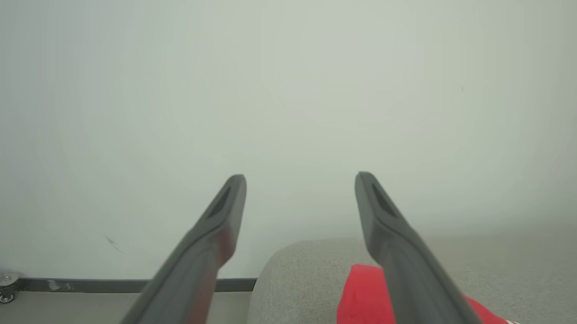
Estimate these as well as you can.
Q1. Camera distance of the clothing near x=369, y=318? Roughly is fine.
A1. 8 inches

Q2. Camera distance of the surface at x=268, y=191? Roughly is fine.
A2. 28 inches

Q3. Camera distance of the surface at x=105, y=152? Roughly is fine.
A3. 26 inches

